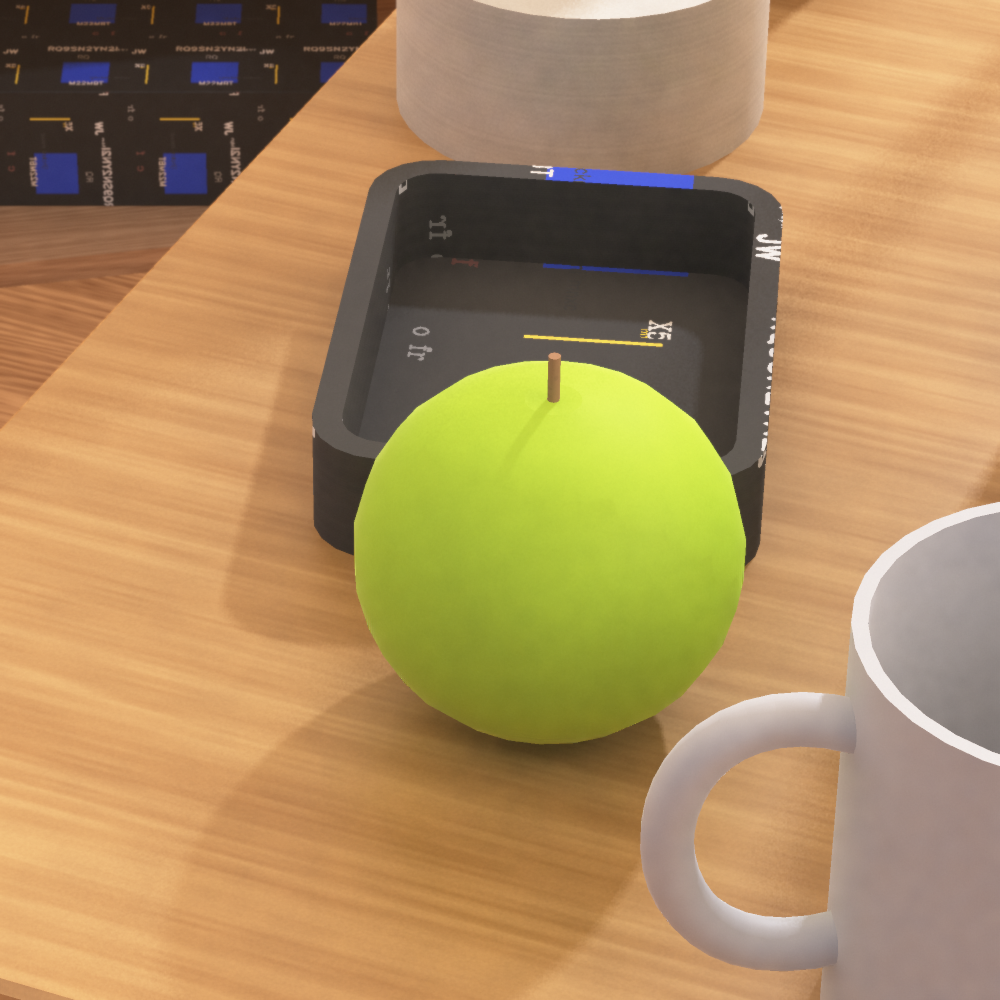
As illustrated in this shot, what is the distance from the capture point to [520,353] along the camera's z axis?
3.003ft

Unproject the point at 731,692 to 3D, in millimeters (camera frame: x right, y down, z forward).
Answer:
(49, 41, 811)

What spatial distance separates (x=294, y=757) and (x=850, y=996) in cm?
14.1

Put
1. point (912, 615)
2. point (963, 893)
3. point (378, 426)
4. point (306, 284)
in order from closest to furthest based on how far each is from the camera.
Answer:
1. point (963, 893)
2. point (912, 615)
3. point (378, 426)
4. point (306, 284)

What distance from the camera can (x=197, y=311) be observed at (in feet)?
3.066

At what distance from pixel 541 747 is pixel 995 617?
0.113 m

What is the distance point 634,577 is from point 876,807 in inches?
3.68

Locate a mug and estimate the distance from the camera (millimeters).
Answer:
[889,788], 671 millimeters

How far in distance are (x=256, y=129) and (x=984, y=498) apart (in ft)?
4.835

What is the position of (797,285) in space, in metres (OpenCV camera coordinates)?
(0.073, -0.053, 0.949)

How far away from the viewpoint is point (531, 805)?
0.779 metres

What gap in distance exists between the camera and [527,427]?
2.495 ft

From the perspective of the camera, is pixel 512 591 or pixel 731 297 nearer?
pixel 512 591

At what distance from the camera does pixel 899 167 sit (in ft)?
3.279

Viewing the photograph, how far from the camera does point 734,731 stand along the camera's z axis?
67.8cm

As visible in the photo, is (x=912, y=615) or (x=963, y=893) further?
(x=912, y=615)

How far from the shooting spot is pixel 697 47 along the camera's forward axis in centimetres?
97.6

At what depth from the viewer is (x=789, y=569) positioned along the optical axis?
849 mm
